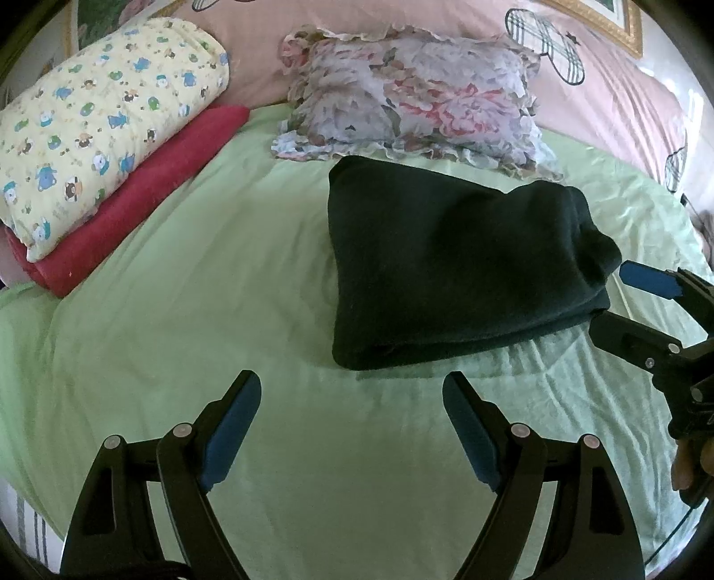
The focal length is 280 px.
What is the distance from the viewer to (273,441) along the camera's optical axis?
14.0 centimetres

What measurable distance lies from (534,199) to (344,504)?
0.25 metres

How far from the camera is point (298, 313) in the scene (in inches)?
7.75

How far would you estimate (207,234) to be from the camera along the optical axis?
0.825 ft

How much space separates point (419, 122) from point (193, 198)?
0.33m

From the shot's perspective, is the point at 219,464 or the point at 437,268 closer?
the point at 219,464

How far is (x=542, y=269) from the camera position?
0.15 m

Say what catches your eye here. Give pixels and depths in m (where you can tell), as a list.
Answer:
- red blanket (133, 209): 0.272 m
- floral pillow (414, 98): 0.312 m
- yellow quilt (106, 116)

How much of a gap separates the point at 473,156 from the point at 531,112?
0.20 meters

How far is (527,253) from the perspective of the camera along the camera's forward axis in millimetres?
157

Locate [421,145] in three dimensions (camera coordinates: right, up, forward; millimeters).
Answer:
(101, 220, 347)

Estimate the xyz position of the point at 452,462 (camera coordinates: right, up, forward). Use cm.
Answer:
(5.8, -9.5, 13.2)

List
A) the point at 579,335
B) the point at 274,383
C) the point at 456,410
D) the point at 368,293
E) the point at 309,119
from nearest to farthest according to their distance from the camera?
the point at 456,410, the point at 368,293, the point at 274,383, the point at 579,335, the point at 309,119

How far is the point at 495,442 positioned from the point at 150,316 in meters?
0.25

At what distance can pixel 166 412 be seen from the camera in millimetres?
144

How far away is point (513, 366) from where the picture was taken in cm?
17.0

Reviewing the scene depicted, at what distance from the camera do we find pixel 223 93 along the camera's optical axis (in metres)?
0.42

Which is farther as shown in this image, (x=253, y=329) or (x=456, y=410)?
(x=253, y=329)
